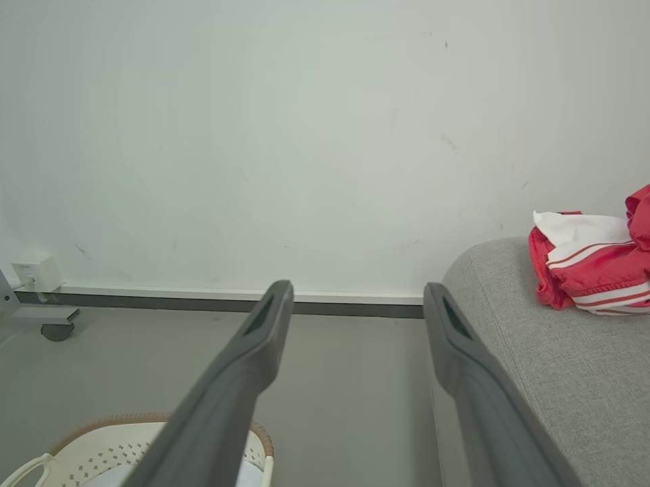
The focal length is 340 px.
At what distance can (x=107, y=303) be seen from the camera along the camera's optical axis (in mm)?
973

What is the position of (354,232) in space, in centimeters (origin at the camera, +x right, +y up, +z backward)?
(6.6, 2.5, -75.2)

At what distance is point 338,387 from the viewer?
0.656m

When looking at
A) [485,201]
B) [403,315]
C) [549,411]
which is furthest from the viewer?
[403,315]

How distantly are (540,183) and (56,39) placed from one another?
0.990 m

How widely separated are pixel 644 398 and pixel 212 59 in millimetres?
774

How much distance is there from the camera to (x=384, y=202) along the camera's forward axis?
71.0 cm

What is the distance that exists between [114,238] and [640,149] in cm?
118.4

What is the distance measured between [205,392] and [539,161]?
72.9 centimetres

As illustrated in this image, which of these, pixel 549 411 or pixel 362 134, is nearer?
pixel 549 411

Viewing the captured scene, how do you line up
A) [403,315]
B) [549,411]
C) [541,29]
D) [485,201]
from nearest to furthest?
[549,411], [541,29], [485,201], [403,315]

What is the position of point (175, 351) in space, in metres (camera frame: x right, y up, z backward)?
(-0.353, -0.256, -0.798)

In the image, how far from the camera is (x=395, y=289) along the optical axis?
2.628 ft

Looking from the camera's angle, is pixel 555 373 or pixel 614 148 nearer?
pixel 555 373

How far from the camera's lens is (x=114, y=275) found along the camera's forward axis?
0.931 meters

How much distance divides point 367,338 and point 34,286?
35.56 inches

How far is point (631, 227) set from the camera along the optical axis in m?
0.266

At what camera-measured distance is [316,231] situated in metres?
0.770

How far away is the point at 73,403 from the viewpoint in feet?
2.244

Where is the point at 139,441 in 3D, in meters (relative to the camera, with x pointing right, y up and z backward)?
(-0.267, -0.282, -0.469)

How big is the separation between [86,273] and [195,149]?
1.681 ft

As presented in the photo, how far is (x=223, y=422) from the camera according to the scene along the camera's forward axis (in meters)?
0.064
